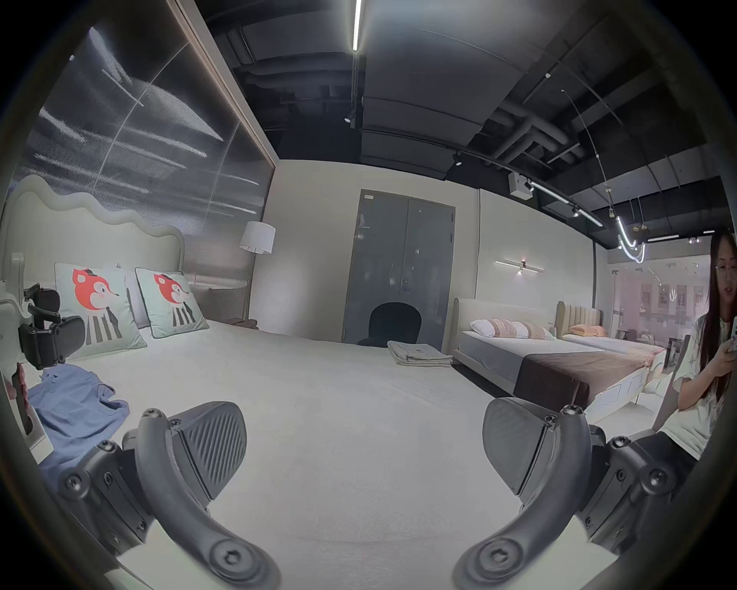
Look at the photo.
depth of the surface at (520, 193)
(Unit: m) 2.971 meters.
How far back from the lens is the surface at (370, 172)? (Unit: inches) 115.2 inches.
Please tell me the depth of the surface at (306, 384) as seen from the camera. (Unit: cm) 67.2 centimeters.
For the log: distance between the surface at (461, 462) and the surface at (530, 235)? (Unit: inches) 160.5 inches.
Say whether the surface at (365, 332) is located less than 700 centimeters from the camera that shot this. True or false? True.
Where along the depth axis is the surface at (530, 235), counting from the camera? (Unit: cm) 308.1 centimeters.
